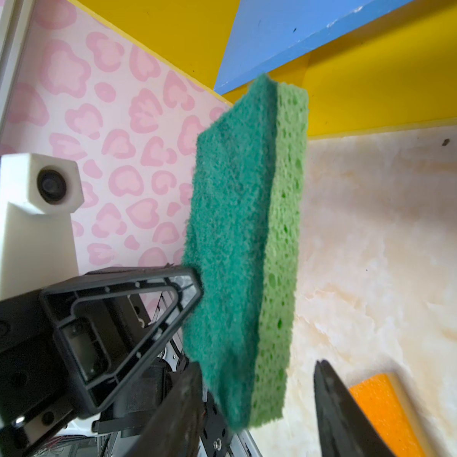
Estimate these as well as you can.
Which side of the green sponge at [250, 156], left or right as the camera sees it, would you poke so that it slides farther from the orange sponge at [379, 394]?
Right
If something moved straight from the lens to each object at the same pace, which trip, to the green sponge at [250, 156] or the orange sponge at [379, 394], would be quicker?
The green sponge
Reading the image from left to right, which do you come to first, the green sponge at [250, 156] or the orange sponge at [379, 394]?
The green sponge
